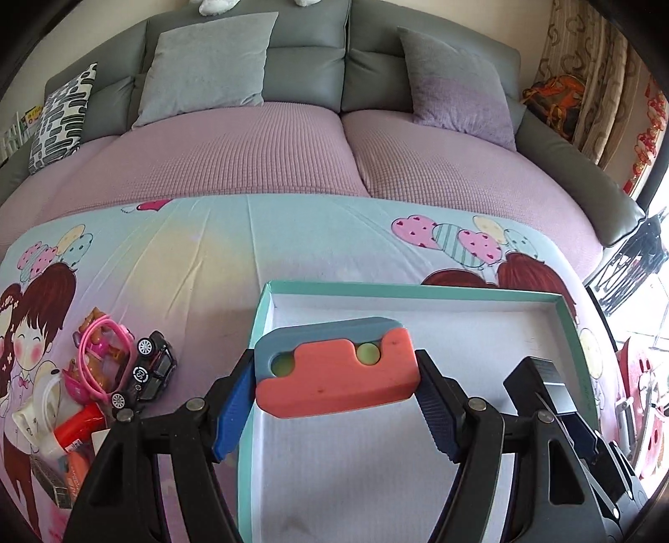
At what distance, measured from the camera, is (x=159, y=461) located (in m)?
0.114

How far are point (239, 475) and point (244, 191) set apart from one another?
1.026 ft

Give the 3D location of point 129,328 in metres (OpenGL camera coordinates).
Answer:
(-0.170, -0.034, -0.163)

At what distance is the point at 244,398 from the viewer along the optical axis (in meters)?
0.086

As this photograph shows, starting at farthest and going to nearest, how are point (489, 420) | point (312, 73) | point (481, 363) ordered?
1. point (312, 73)
2. point (481, 363)
3. point (489, 420)

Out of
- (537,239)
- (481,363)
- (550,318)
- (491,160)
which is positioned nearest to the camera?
(481,363)

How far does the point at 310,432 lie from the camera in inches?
5.57

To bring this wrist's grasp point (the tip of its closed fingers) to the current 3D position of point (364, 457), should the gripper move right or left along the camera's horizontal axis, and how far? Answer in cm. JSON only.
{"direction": "right", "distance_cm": 2.0}

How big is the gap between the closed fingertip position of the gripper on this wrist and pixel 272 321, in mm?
70

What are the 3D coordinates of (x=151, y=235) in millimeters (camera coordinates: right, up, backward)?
(-198, 57, -225)

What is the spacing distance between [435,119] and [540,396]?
70.4 centimetres

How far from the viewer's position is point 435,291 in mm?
183

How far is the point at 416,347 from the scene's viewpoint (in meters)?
0.181

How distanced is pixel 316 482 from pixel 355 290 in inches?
5.15

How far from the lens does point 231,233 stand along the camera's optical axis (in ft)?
0.773

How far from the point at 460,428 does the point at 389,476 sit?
0.327 feet

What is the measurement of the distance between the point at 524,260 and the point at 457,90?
60.3 centimetres

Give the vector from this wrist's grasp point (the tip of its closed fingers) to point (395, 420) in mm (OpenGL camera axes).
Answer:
(41, -52, -19)

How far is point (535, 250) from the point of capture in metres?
0.279

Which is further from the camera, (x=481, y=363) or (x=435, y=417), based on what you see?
(x=481, y=363)

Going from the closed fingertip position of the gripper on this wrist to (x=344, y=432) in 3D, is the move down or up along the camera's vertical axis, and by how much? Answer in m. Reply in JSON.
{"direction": "down", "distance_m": 0.056}

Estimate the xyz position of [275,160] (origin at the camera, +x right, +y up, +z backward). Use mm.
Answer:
(-90, 197, -356)

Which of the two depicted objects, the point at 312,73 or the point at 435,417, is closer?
the point at 435,417

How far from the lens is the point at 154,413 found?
0.437ft

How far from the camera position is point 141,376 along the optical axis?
124 mm

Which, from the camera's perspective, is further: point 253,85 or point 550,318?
point 253,85

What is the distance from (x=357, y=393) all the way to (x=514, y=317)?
0.658 feet
